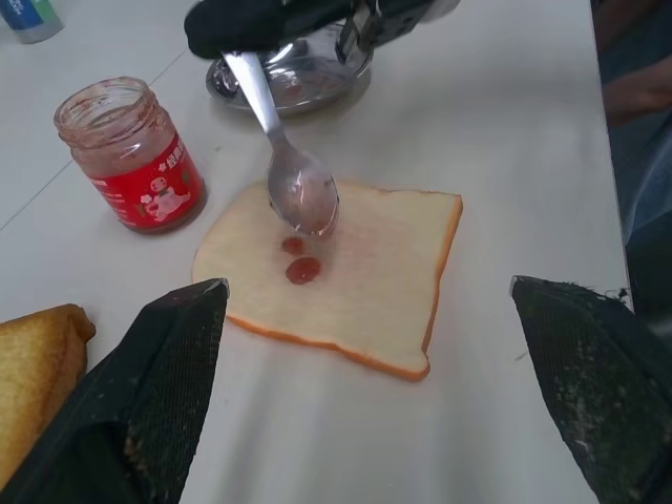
<question>How far is the spoon @ (295, 183) away from the surface at (103, 91) (centimeters)?</question>
<answer>13.2</answer>
<question>how far away is the spoon @ (295, 183) from the camera in this shot
I need it in centimeters.</question>
<answer>19.0</answer>
<question>What's the camera's distance to the surface at (575, 356) (centimeters)?</question>
<answer>7.5</answer>
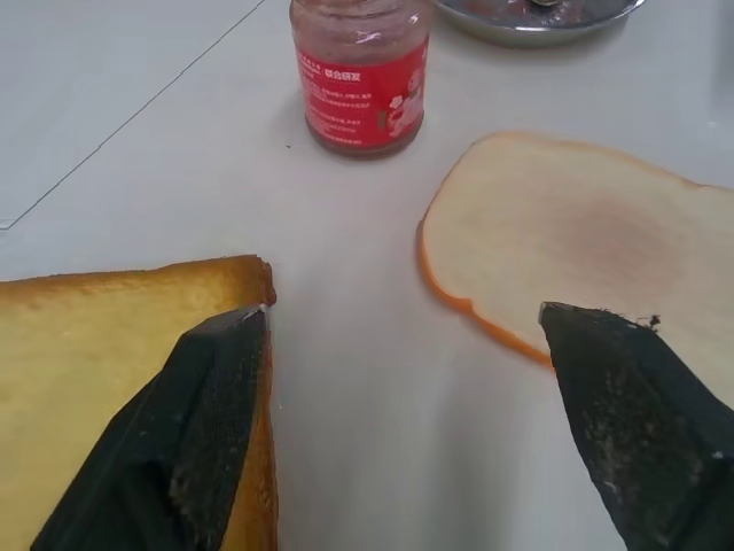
<question>How far is the toasted slice @ (116, 367) away from the surface at (309, 277) (centimeters)?</question>
<answer>7.7</answer>
<question>how far away is the surface at (387, 191) from the camera in this shot
I need it in centimeters.</question>
<answer>20.4</answer>
<question>What's the camera's distance to the toasted slice @ (116, 367) (centimeters)?</question>
<answer>12.9</answer>
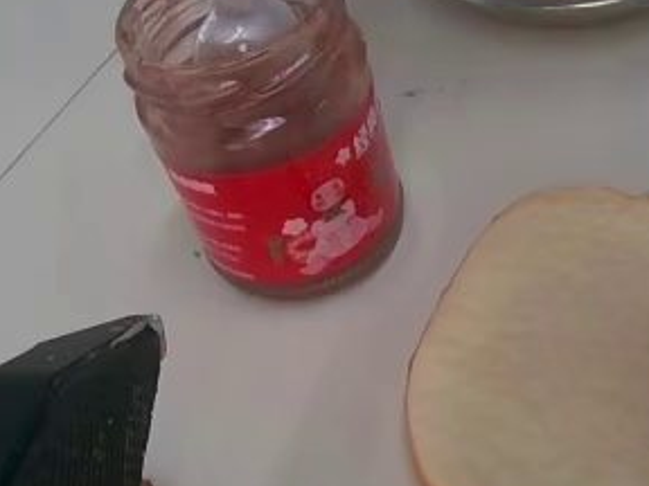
<question>How far is the jam @ (264, 120) away from the surface at (418, 383) (centimeters)?</question>
<answer>7.0</answer>
<question>how far away is the jam @ (264, 120) from the camera in this shot
I need it in centimeters.</question>
<answer>20.2</answer>
<question>What's the camera's distance to the surface at (287, 250) (centimeters)?</question>
<answer>22.5</answer>
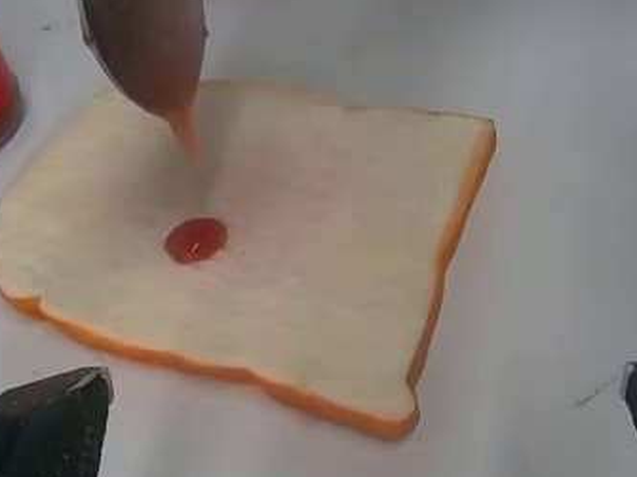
<question>How far is the silver spoon @ (145, 16) away from the surface at (206, 143) (centimeters)?</question>
<answer>7.9</answer>
<question>how far away is the surface at (206, 143) from the camera in this shot
I need it in centimeters.</question>
<answer>23.9</answer>
<question>What's the camera's distance to the silver spoon @ (145, 16) (centimeters)?</question>
<answer>16.2</answer>
